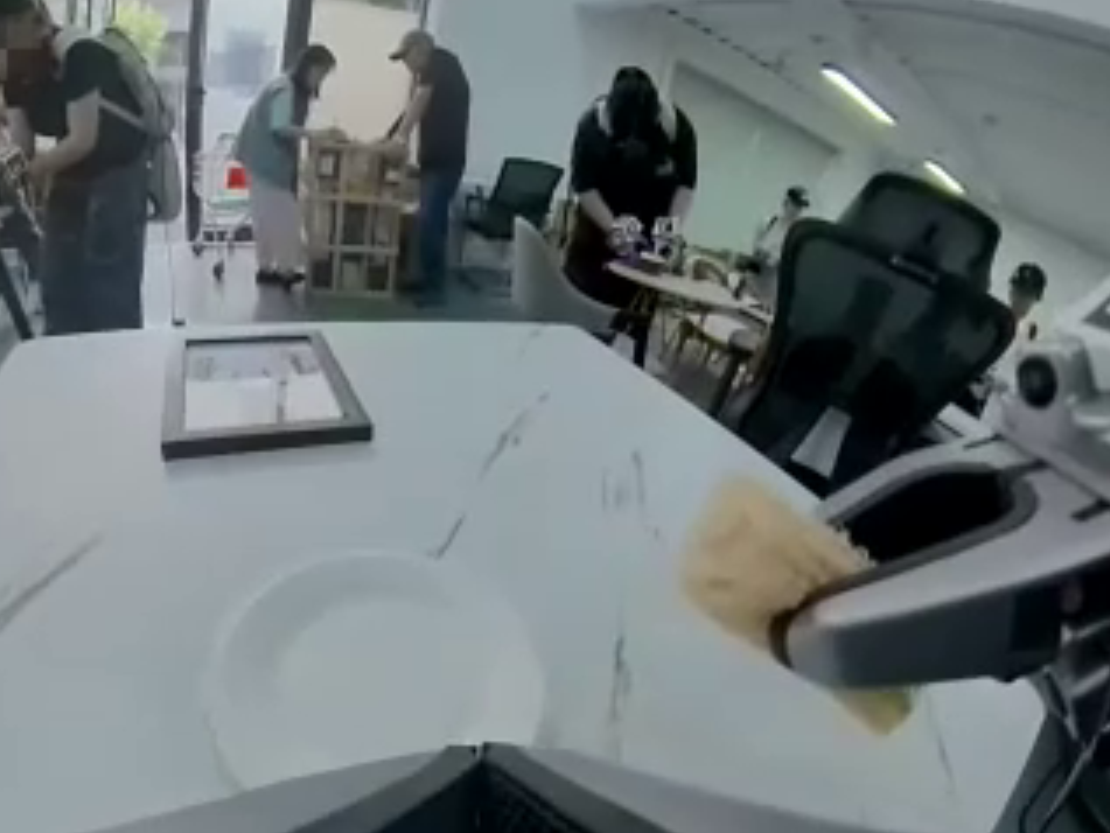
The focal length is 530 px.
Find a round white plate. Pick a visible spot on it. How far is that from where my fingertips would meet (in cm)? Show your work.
Where the fingertips would meet: at (522, 732), depth ≈ 11.0 cm
Round white plate: at (362, 656), depth ≈ 24.6 cm
Ahead = object depth − fingertip depth = 24.6 − 11.0 = 13.6 cm
Right of the fingertips ≈ -6.8 cm
Down from the fingertips ≈ 2.8 cm
Total distance = √(ahead² + right² + down²) = √(13.6² + (-6.8)² + 2.8²) = 15.5 cm
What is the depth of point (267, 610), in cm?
25.4
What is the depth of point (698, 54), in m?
3.755
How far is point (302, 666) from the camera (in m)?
0.234
